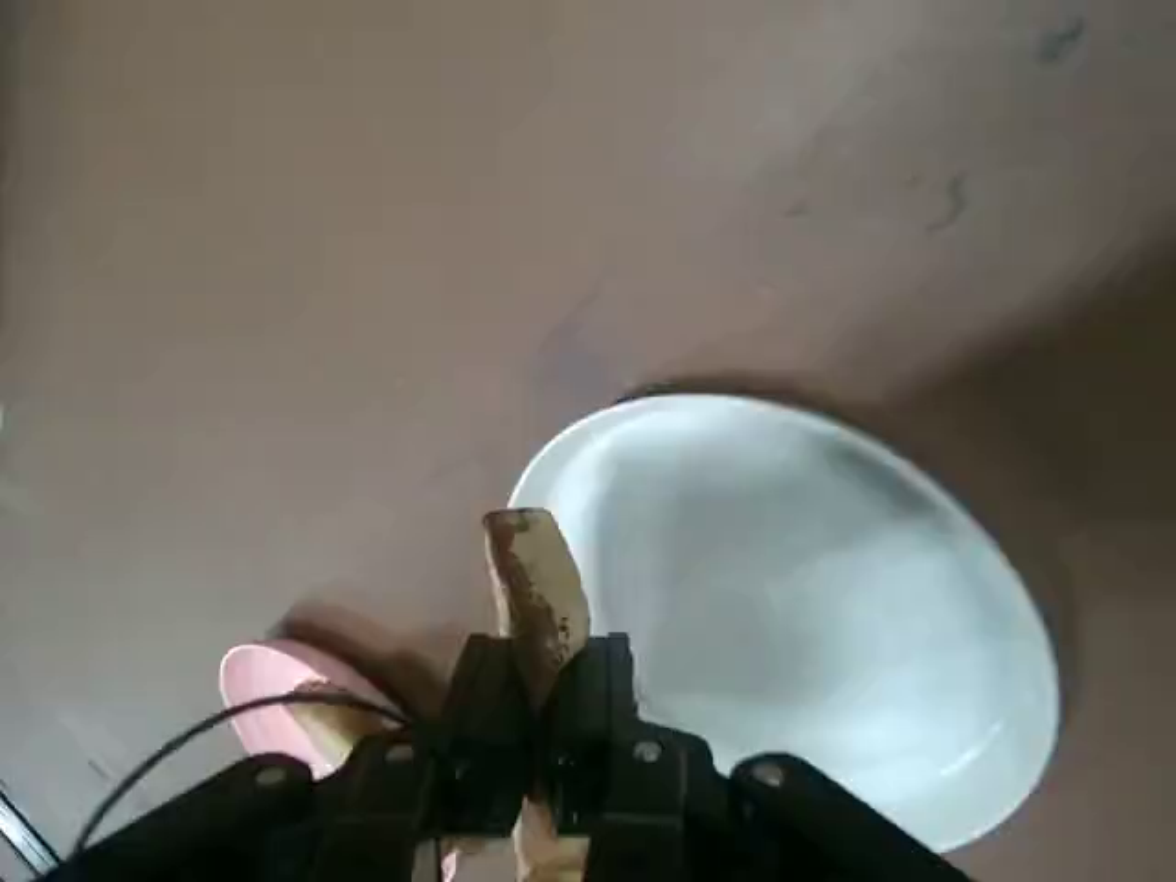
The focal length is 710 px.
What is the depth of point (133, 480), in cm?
46.7
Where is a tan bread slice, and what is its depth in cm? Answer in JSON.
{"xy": [541, 601], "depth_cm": 14.1}
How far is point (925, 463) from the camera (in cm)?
19.7
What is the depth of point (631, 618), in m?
0.28
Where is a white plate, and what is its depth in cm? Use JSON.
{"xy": [814, 605], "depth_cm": 23.0}
